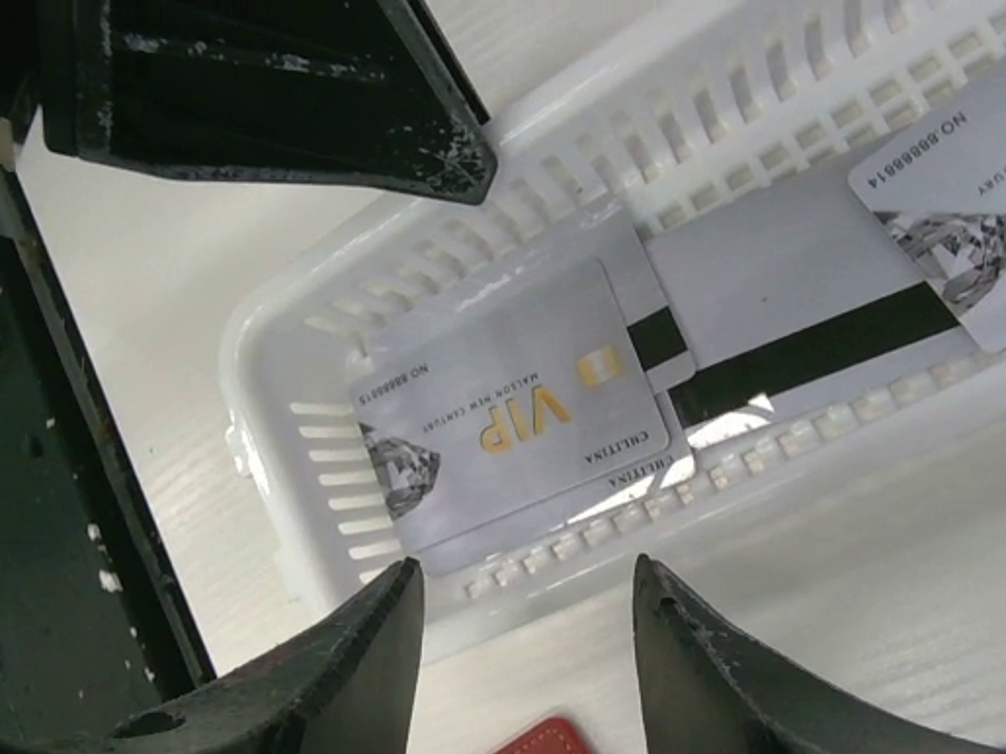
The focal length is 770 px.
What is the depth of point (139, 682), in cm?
26.1
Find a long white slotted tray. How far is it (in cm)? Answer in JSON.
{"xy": [710, 102], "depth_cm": 19.3}
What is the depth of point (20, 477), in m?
0.278
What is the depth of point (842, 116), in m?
0.183
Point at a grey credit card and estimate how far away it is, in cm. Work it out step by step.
Pixel: (528, 401)
Edges: (468, 321), (539, 500)
Apparent span = sqrt((539 - 468)**2 + (500 - 321)**2) = 193 px
True span ~ 5.5 cm
Distance from the camera = focal length * true span / apparent span = 770 * 5.5 / 193 = 21.9 cm
